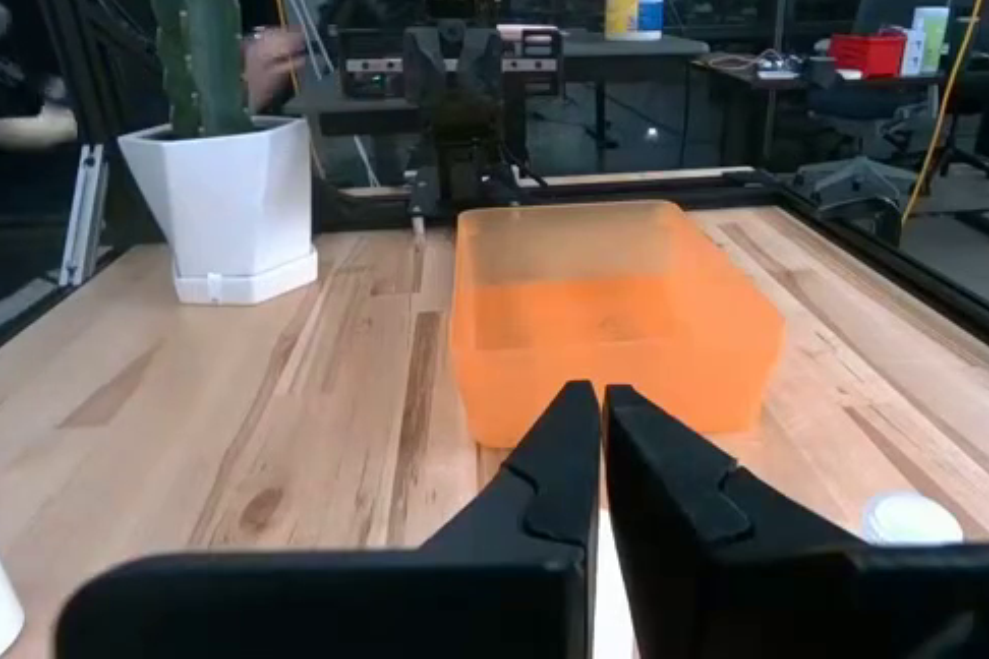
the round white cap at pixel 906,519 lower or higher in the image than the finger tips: lower
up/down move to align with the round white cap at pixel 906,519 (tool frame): down 10.2 centimetres
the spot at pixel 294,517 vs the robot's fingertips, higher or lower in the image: lower
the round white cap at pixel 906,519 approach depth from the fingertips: 9.6 centimetres
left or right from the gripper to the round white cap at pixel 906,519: right
